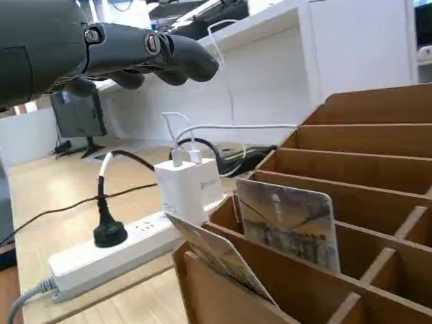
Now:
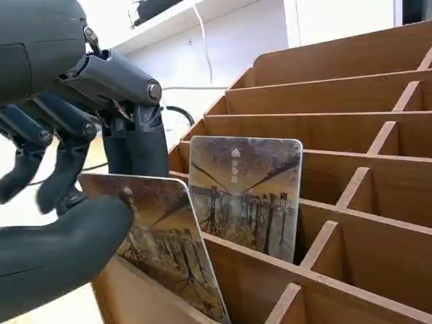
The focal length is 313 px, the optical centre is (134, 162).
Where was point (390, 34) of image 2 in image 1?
[400, 92]
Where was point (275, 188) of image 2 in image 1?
[314, 230]
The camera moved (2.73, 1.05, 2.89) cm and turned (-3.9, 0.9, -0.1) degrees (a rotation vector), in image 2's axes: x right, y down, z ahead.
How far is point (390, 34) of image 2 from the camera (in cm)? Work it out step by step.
In image 1: (400, 92)
Lens distortion: too large to triangulate
Estimated depth ≈ 15.7 cm
